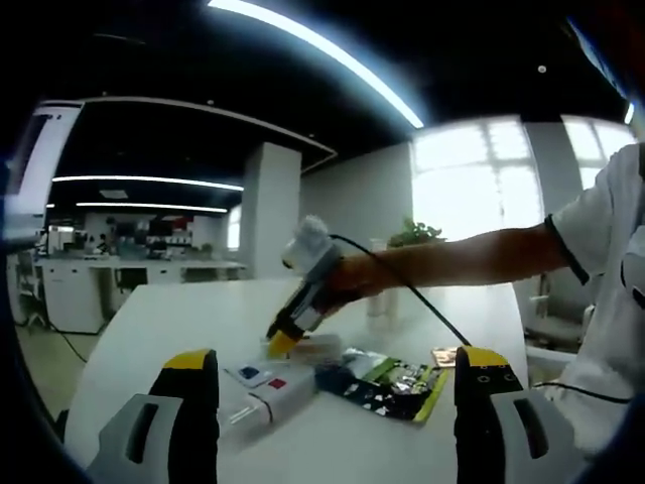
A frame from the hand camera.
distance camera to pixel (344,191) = 3.45m
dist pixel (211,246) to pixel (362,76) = 4.51m
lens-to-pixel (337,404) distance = 0.18m
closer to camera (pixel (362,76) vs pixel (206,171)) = pixel (362,76)
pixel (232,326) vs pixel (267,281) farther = pixel (267,281)
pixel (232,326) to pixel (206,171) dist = 4.49m
